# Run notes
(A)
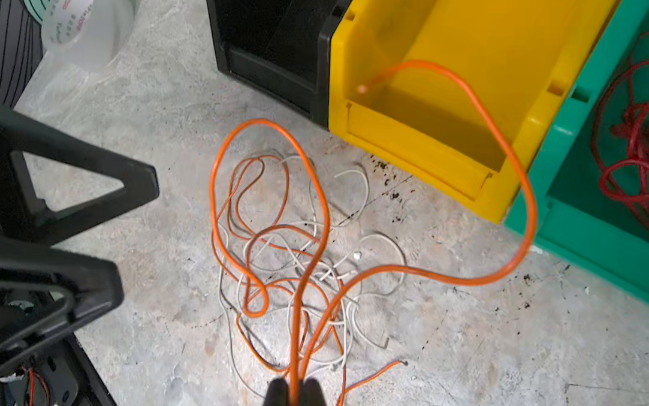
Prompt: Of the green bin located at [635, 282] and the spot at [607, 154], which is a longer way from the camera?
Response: the spot at [607, 154]

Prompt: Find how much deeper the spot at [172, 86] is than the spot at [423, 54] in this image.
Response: approximately 100mm

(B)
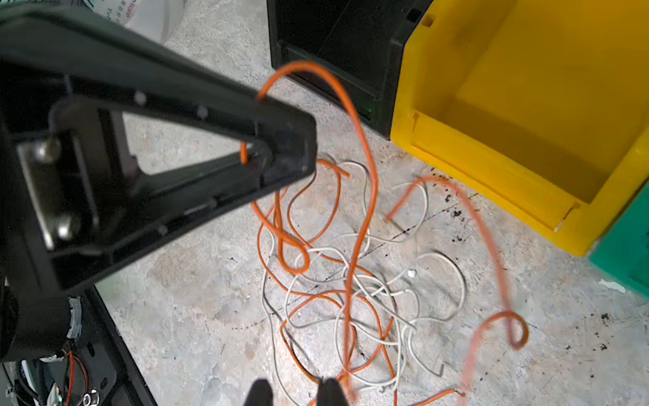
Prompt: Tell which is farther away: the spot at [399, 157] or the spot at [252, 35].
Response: the spot at [252, 35]

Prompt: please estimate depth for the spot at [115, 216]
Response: approximately 113mm

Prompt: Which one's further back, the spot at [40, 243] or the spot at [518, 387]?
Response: the spot at [518, 387]

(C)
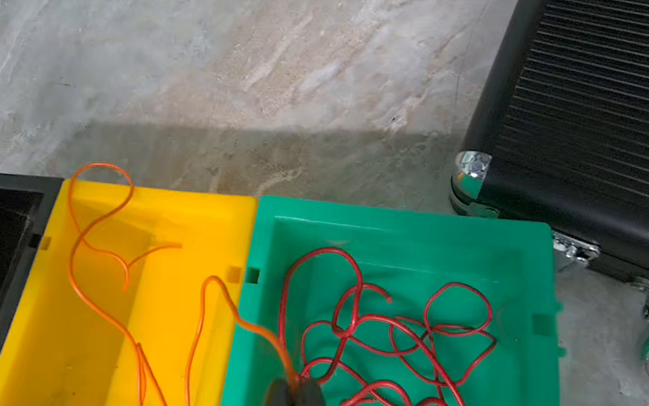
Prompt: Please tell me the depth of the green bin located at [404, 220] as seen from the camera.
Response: approximately 171mm

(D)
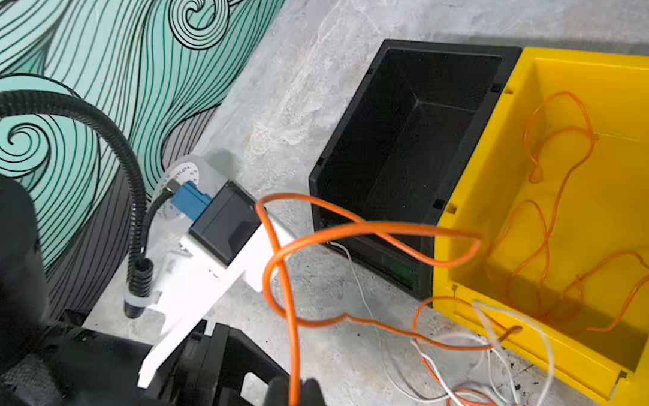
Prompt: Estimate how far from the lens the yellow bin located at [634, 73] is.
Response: approximately 252mm

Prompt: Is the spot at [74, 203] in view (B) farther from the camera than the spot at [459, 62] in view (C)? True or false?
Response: false

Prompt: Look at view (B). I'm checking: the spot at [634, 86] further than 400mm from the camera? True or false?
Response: false

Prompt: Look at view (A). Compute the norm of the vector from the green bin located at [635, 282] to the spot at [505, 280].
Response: approximately 64mm

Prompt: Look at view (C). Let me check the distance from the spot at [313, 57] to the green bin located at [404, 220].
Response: approximately 175mm

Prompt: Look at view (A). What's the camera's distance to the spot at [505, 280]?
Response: approximately 252mm

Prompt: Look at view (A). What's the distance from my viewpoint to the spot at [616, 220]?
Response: approximately 230mm

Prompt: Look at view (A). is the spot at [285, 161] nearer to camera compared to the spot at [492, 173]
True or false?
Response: false

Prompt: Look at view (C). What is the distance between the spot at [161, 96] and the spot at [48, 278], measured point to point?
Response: approximately 170mm

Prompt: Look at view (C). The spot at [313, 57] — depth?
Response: approximately 300mm

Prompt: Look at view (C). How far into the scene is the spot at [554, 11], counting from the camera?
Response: approximately 199mm

